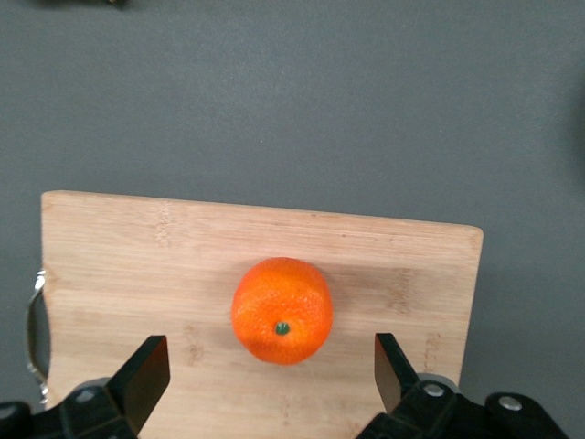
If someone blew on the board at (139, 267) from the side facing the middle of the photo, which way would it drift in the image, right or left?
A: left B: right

A

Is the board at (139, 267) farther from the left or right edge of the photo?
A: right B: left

A

